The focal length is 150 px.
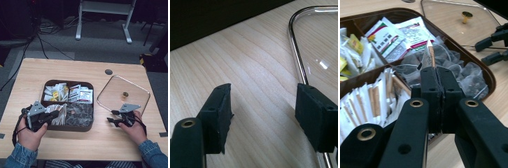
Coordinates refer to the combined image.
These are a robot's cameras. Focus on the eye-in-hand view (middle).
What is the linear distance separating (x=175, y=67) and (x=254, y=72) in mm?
68

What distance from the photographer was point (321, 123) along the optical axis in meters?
0.066

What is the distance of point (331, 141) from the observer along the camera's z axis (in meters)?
0.069

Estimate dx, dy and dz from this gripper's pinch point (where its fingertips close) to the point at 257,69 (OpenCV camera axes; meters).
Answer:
(-0.003, -0.019, 0.016)

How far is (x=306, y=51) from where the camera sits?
0.141 metres

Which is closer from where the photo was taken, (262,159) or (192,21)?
(262,159)

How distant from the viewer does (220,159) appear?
3.64 inches

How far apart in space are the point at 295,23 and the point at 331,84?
78 mm

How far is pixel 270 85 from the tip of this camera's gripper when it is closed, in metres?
0.012

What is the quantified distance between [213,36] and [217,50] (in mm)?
19

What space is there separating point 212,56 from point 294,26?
9.0 centimetres

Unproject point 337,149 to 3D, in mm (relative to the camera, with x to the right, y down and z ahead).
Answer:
(37, 29, 67)

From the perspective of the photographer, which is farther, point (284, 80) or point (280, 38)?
point (280, 38)

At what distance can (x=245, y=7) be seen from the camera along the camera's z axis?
151 millimetres

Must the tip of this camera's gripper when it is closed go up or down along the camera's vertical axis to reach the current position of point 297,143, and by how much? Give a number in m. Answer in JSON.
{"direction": "down", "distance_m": 0.032}

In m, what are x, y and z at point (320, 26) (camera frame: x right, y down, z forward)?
(0.069, -0.060, 0.160)

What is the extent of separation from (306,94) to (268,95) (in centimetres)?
4.1

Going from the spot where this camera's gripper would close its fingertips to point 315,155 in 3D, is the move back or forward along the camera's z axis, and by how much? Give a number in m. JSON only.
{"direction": "back", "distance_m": 0.018}

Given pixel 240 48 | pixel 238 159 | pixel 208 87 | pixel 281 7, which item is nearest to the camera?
pixel 238 159

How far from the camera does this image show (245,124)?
10.4 centimetres

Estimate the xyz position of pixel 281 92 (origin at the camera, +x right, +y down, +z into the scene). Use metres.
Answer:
(0.021, 0.007, 0.118)

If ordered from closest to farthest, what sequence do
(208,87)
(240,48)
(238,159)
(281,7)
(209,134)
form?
(209,134) < (238,159) < (208,87) < (240,48) < (281,7)

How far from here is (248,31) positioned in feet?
0.505

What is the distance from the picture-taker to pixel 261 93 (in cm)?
11.7

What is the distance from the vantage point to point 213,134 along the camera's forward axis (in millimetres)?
64

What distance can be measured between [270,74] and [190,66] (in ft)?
0.225

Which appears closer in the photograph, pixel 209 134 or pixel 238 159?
pixel 209 134
